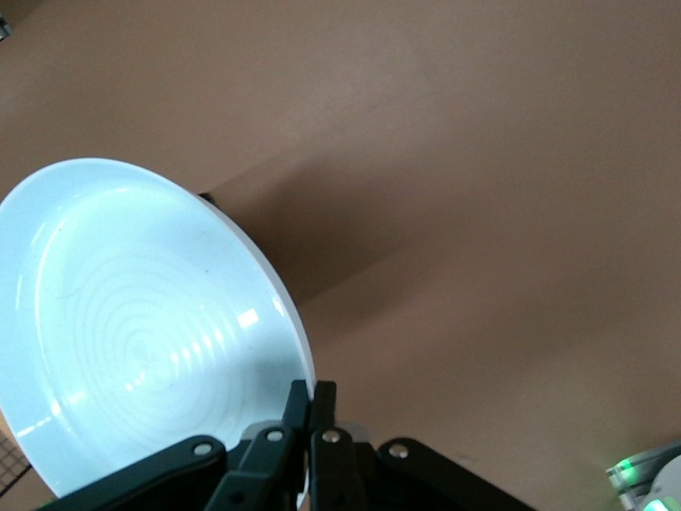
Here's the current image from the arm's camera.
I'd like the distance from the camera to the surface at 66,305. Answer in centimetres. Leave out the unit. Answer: 20
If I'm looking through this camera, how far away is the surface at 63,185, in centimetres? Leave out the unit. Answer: 16
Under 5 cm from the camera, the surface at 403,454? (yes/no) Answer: No
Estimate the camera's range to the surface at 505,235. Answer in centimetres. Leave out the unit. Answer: 50
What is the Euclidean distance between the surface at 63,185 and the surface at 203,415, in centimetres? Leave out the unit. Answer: 12
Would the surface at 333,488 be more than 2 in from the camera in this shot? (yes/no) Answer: Yes
